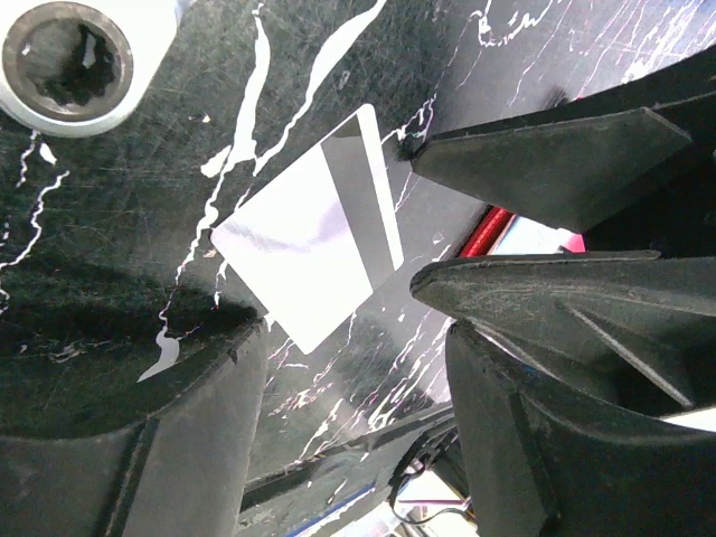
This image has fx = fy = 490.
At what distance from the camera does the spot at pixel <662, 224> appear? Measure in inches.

about 6.1 inches

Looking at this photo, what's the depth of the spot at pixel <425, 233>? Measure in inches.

about 7.8 inches

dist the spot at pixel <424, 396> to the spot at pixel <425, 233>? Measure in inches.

about 8.5 inches

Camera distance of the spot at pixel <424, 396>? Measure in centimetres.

about 37.8 centimetres

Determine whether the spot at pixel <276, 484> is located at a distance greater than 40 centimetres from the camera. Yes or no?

no

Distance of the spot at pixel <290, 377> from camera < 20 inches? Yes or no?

yes

